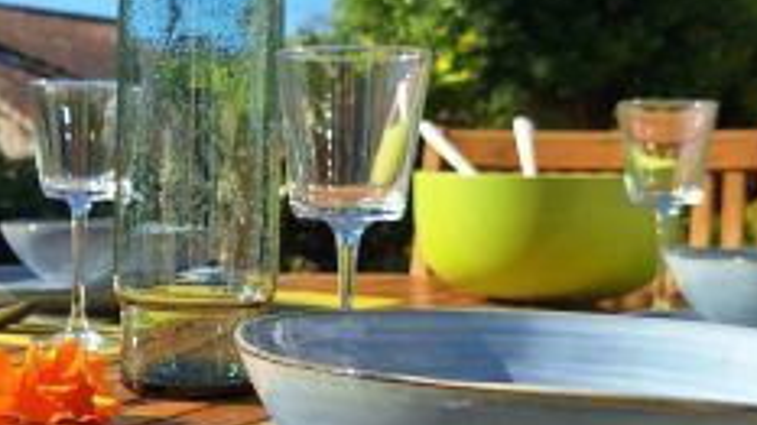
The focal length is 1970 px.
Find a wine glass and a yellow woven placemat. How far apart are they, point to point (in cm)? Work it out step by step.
Wine glass: at (76, 170), depth ≈ 132.2 cm
Yellow woven placemat: at (11, 335), depth ≈ 141.1 cm
Difference across the image ≈ 12.6 cm
Depth difference = 141.1 - 132.2 = 8.9 cm
Straight-line distance = √(difference across the image² + depth difference²) = √(12.6² + 8.9²) = 15.4 cm
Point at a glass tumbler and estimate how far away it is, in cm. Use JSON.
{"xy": [196, 150], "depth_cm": 115.5}
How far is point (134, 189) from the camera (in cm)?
115.7
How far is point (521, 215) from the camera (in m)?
1.592
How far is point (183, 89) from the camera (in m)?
1.160
